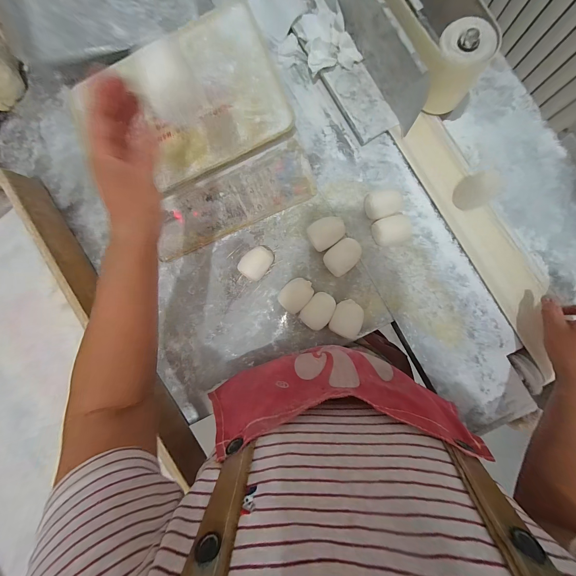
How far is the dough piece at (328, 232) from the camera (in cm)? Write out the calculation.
Opposite edges: (310, 242), (343, 221)
Actual size ≈ 7.1 cm
Size in pixels = √((343 − 310)² + (242 − 221)²) = 39 px
Focal length ≈ 250 px
Distance = focal length × actual size / size in pixels = 250 × 7.1 / 39 = 45.5 cm
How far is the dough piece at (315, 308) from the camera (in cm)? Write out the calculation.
Opposite edges: (331, 296), (306, 326)
Actual size ≈ 7.0 cm
Size in pixels = √((331 − 306)² + (326 − 296)²) = 39 px
Distance = focal length × actual size / size in pixels = 250 × 7.0 / 39 = 44.9 cm
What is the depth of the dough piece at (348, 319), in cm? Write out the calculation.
Opposite edges: (354, 301), (340, 336)
Actual size ≈ 6.8 cm
Size in pixels = √((354 − 340)² + (336 − 301)²) = 38 px
Distance = focal length × actual size / size in pixels = 250 × 6.8 / 38 = 44.7 cm
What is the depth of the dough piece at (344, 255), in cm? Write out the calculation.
Opposite edges: (327, 269), (359, 244)
Actual size ≈ 7.4 cm
Size in pixels = √((359 − 327)² + (269 − 244)²) = 41 px
Distance = focal length × actual size / size in pixels = 250 × 7.4 / 41 = 45.1 cm
